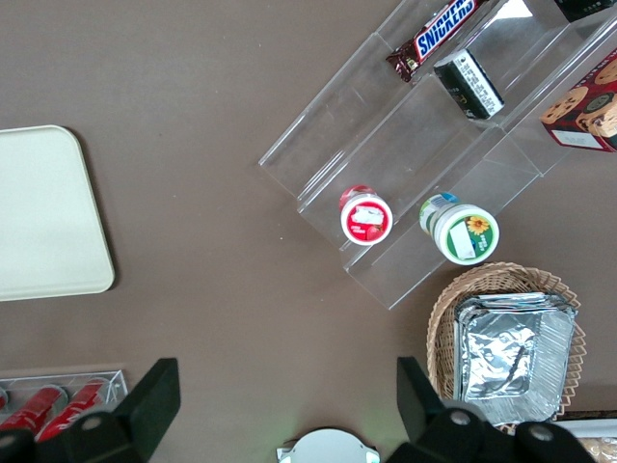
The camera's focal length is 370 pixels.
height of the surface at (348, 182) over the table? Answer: About 79 millimetres.
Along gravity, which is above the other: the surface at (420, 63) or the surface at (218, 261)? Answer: The surface at (420, 63).
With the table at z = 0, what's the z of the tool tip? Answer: About 422 millimetres.
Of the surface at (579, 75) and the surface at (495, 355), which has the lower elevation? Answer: The surface at (495, 355).
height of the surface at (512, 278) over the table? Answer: About 22 millimetres.
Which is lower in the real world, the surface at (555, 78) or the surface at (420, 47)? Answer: The surface at (420, 47).
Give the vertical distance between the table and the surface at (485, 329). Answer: About 63 millimetres.
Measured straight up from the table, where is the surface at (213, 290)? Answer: About 0 millimetres.
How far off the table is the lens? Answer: About 555 millimetres.
